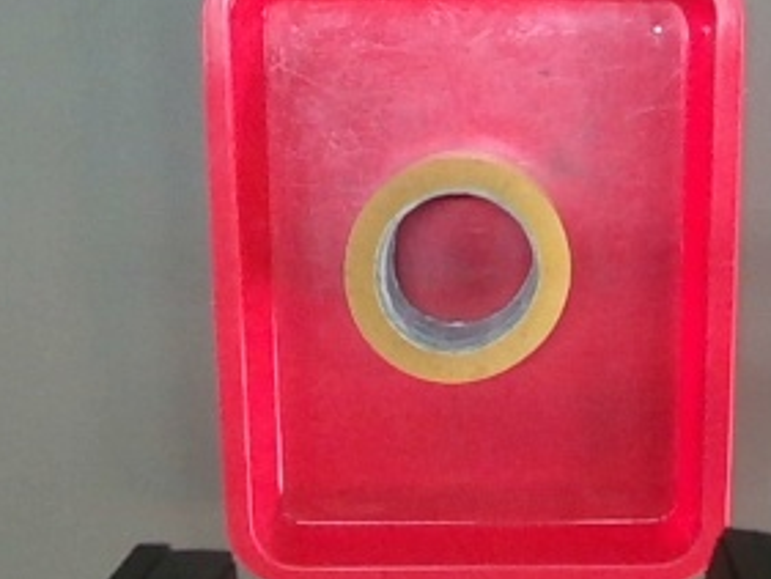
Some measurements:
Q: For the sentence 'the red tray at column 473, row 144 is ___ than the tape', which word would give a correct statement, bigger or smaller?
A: bigger
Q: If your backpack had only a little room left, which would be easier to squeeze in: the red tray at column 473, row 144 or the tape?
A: the tape
